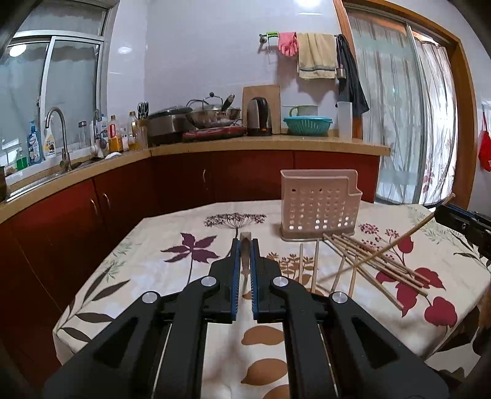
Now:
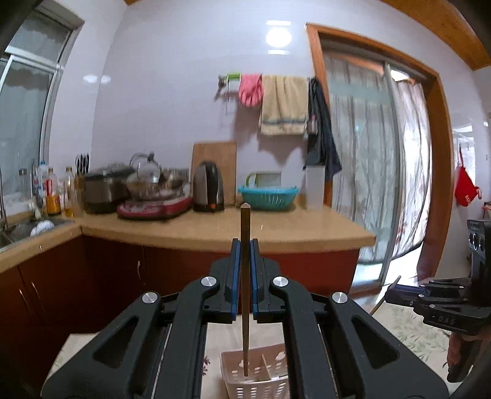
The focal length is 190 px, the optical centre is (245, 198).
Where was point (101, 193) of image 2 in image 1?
[166, 127]
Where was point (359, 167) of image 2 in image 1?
[386, 112]
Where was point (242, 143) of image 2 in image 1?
[284, 86]
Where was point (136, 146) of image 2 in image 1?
[190, 93]
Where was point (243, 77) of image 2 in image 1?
[280, 34]
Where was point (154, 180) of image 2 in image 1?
[216, 109]
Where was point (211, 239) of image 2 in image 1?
[267, 140]
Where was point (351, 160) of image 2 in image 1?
[379, 105]
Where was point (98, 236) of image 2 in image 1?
[169, 153]
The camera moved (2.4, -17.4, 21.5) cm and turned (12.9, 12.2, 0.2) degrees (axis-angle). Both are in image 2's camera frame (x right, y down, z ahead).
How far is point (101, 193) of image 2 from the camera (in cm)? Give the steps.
Same point in image 1: (166, 127)
Lens distortion: too large to triangulate
Estimated depth: about 71.6 cm
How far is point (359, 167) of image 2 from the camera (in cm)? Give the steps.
Same point in image 1: (386, 112)
Lens distortion: too large to triangulate
Estimated depth: about 119.5 cm
